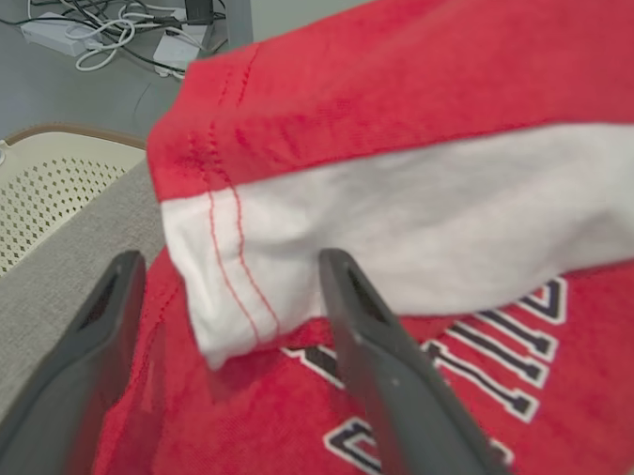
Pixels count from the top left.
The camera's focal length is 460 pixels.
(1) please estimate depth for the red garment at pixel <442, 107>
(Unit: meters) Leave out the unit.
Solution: 0.091
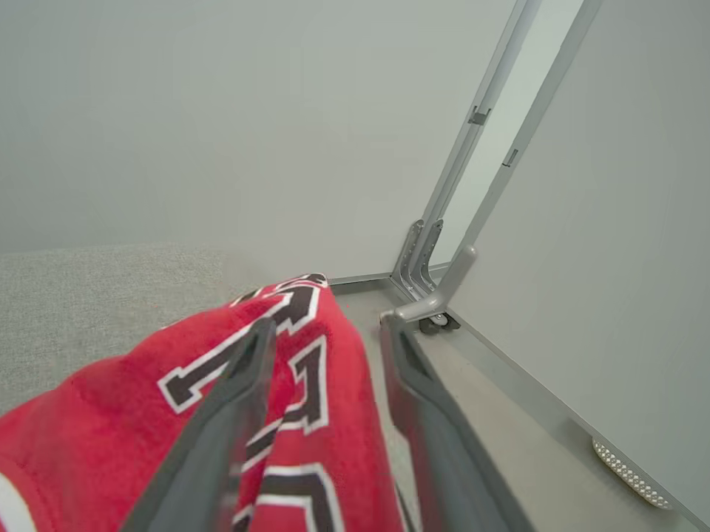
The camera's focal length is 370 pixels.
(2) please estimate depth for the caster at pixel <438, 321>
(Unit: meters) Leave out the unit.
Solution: 0.901
